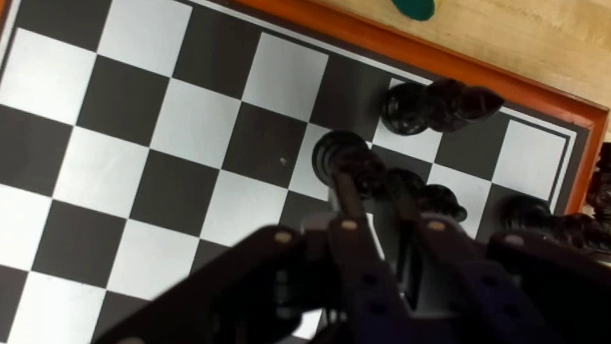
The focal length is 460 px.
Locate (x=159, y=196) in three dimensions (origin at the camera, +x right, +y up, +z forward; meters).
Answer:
(-0.080, -0.013, 0.247)

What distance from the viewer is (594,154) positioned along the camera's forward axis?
300mm

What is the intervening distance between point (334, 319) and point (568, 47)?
0.953 ft

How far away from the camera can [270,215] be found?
0.26m

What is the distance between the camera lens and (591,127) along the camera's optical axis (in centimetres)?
30.0

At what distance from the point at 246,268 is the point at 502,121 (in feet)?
0.75

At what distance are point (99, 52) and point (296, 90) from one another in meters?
0.11

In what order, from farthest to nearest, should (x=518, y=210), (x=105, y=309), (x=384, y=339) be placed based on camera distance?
(x=518, y=210)
(x=105, y=309)
(x=384, y=339)

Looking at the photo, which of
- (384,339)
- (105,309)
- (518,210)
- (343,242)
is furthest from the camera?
(518,210)

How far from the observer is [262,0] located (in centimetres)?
25.2

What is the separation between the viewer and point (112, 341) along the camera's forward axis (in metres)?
0.08

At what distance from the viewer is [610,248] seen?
237mm

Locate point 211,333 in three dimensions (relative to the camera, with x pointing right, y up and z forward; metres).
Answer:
(-0.018, -0.031, 0.090)

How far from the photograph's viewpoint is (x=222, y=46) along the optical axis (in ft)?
0.81

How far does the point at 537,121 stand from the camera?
0.29 m

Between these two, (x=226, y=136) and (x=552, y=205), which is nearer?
(x=226, y=136)

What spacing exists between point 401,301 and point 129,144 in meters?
0.19

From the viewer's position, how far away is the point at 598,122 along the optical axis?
0.30m

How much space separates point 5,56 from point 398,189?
208 mm

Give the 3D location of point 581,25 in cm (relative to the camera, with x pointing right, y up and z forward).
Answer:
(18.4, 9.8, 31.2)

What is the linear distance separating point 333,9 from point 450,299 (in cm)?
20.0

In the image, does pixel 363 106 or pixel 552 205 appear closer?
pixel 363 106
